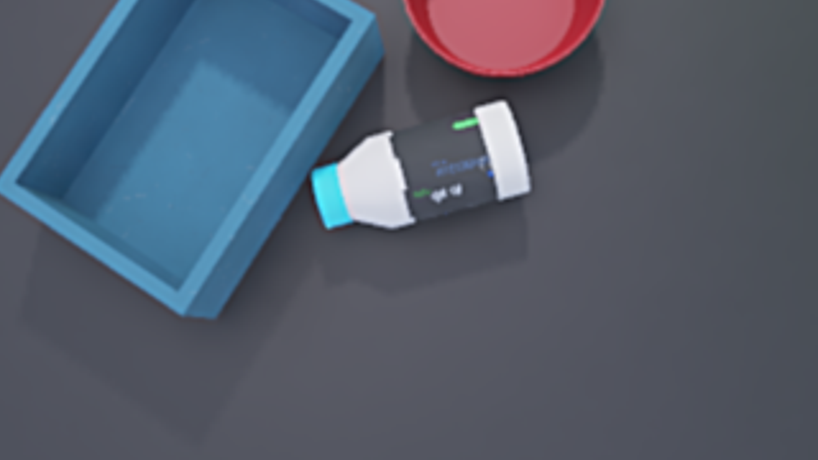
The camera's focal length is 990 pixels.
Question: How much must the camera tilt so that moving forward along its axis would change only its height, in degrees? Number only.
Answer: 7

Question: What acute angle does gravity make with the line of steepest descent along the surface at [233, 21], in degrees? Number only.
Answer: 90

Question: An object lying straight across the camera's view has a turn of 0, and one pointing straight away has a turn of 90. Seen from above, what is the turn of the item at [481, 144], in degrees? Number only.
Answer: 15

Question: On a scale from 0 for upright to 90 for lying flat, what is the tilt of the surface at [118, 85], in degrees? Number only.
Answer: 1

